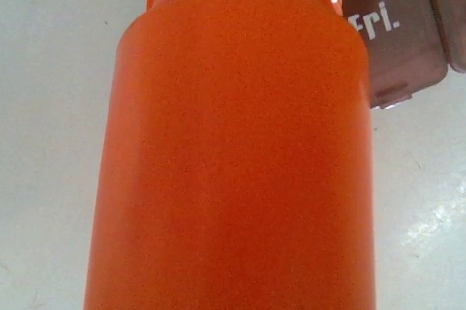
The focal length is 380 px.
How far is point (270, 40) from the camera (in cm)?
6.3
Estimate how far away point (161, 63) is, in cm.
6.4
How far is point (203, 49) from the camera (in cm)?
6.2
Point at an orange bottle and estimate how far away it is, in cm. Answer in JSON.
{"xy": [230, 305], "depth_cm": 5.4}
